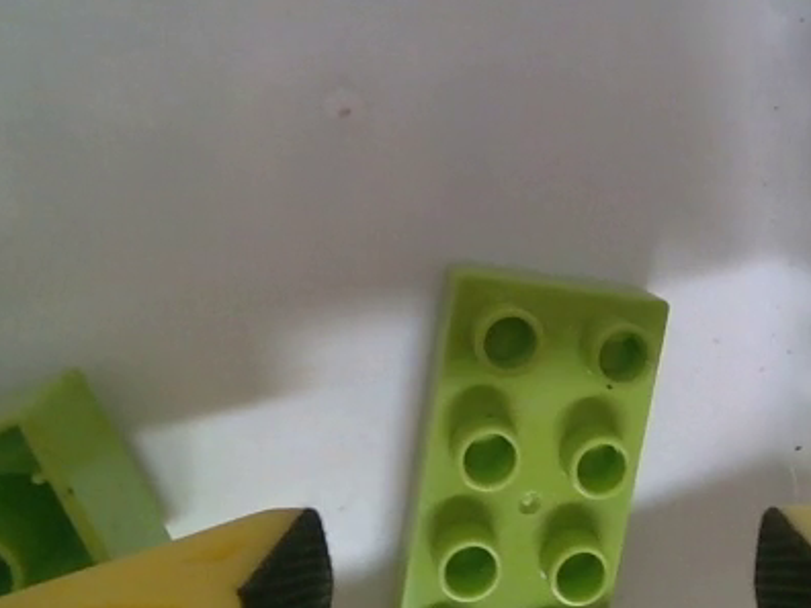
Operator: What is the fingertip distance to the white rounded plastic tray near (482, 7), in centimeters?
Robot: 7.1 centimeters
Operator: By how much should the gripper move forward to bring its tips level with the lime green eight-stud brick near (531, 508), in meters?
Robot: 0.015 meters
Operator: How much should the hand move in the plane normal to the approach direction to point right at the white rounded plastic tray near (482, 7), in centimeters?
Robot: 0.8 centimeters to the left, 5.4 centimeters up
